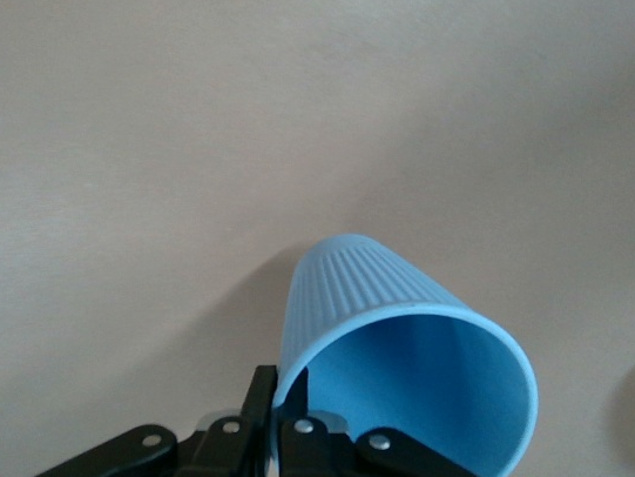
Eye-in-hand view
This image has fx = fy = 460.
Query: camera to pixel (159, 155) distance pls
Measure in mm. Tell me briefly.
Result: Close to 255 mm.
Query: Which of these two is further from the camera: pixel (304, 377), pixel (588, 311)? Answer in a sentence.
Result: It's pixel (588, 311).
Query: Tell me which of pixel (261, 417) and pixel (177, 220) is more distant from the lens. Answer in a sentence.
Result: My answer is pixel (177, 220).
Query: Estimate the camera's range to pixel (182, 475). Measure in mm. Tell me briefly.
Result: Looks like 93 mm.
